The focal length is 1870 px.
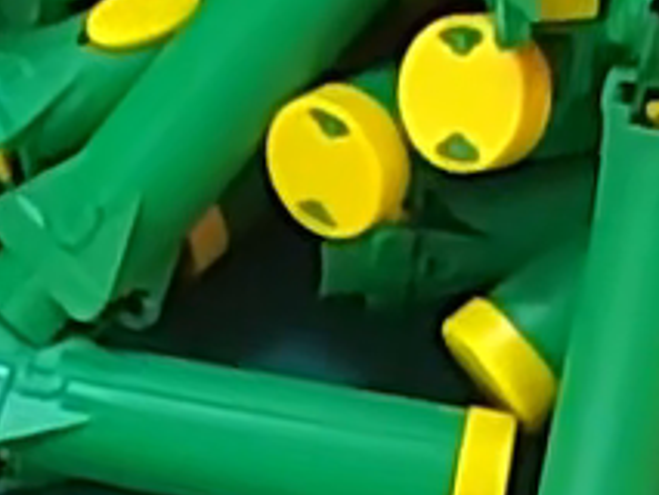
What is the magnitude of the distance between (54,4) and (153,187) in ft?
0.12

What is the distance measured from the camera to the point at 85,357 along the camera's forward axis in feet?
0.83

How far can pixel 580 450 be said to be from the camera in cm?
23.9

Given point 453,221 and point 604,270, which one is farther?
point 453,221

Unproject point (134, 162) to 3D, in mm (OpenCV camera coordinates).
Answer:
(-26, -11, 251)

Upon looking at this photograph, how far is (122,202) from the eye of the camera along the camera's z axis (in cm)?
25.1

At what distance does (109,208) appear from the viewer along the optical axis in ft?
0.82

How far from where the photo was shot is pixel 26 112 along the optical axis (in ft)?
0.83

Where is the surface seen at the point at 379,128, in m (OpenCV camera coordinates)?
(0.006, -0.015, 0.242)

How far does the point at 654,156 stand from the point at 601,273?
0.02 m

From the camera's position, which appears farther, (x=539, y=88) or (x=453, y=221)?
(x=453, y=221)

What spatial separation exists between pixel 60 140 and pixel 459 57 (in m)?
0.06

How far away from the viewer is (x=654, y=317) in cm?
23.6

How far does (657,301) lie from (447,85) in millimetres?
38

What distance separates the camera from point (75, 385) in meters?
0.25

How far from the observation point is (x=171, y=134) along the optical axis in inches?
9.87

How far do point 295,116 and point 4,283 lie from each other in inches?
1.84

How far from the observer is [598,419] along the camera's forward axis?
0.24 meters

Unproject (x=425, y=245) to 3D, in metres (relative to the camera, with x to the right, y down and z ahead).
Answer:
(0.014, 0.000, 0.267)
